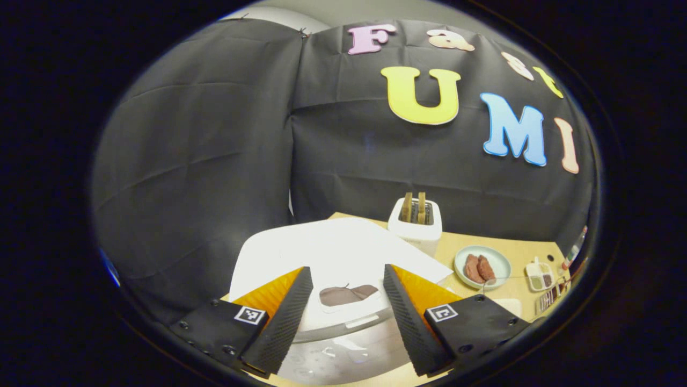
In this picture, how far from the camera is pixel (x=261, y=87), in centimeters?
approximately 60.7 centimeters

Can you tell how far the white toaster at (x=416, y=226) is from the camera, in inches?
approximately 14.9 inches

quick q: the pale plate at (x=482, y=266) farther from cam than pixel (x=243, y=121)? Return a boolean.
false

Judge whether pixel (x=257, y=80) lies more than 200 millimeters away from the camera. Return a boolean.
true

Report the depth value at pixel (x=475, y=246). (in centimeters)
approximately 45.9 centimeters

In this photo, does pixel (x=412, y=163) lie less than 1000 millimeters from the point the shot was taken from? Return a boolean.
true

